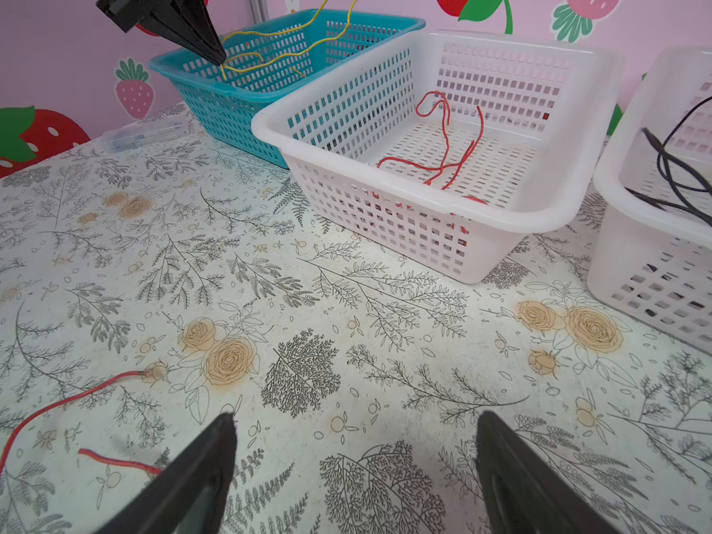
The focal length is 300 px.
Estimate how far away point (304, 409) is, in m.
0.209
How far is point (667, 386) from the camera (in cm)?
20.6
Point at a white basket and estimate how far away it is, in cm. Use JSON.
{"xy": [544, 91], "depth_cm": 39.4}
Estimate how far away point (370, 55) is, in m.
0.371
